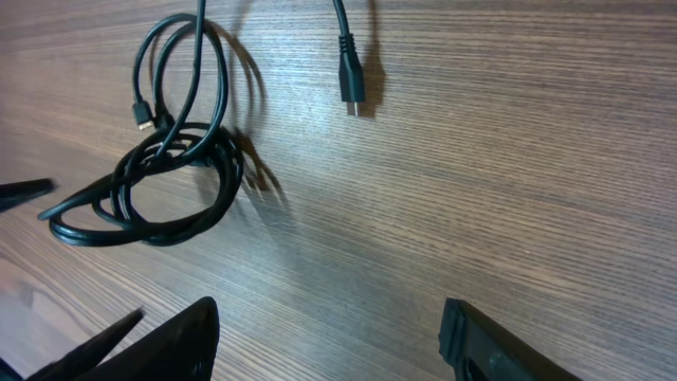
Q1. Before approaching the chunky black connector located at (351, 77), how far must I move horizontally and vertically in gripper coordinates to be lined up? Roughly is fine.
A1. The gripper should go 1 centimeter right and 5 centimeters up.

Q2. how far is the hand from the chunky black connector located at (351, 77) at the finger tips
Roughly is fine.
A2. 16 centimeters in a straight line.

